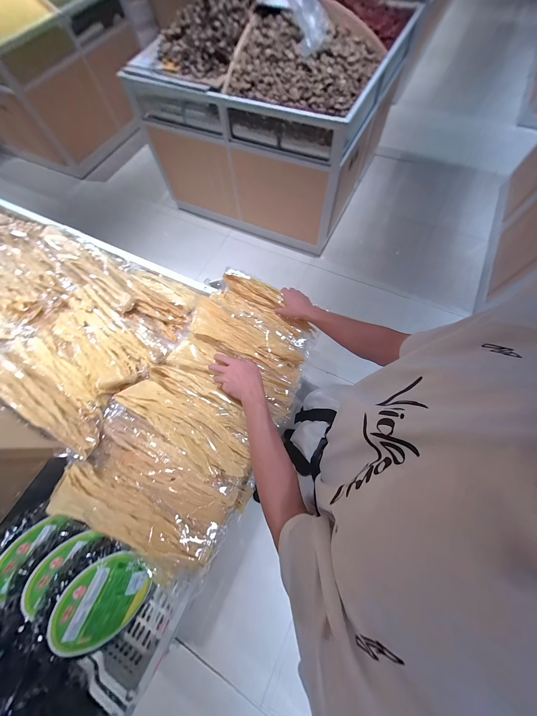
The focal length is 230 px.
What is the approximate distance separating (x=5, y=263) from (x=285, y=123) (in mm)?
1545

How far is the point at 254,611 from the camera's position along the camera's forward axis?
140.5 centimetres

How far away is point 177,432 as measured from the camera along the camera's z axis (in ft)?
1.760

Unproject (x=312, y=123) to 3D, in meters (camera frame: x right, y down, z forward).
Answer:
(0.243, -1.290, 1.240)

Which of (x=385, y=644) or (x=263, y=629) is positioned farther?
(x=263, y=629)

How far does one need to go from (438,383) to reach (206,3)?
2398 millimetres

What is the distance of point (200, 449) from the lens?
515mm

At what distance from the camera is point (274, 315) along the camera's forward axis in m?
0.739

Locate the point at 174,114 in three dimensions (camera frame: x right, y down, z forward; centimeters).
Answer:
(-66.8, -174.1, 161.0)

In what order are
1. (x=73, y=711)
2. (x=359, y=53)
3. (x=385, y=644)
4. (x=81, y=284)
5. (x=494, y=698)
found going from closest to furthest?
(x=494, y=698) → (x=385, y=644) → (x=73, y=711) → (x=81, y=284) → (x=359, y=53)

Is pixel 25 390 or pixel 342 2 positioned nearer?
pixel 25 390

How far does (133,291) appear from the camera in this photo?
0.757m

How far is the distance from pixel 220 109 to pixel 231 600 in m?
3.037

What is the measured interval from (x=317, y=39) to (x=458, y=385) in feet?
6.369

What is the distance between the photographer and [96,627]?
17.83 inches

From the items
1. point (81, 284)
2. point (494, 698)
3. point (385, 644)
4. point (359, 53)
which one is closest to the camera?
point (494, 698)

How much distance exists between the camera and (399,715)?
11.8 cm

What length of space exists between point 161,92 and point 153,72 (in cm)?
11.0

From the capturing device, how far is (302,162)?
57.86 inches

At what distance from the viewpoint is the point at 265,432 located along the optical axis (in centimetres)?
43.7

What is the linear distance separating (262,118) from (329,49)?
461 millimetres

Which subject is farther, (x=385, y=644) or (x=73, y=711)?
(x=73, y=711)

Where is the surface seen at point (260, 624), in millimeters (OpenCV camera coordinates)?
(-51, 1628, 1375)
